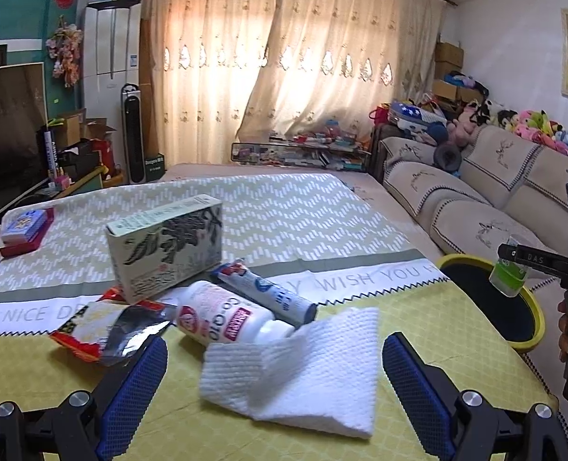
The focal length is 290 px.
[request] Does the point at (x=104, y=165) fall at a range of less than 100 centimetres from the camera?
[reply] no
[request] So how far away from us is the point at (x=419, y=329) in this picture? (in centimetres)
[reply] roughly 25.1 centimetres
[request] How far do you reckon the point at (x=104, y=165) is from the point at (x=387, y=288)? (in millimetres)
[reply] roughly 2289 millimetres
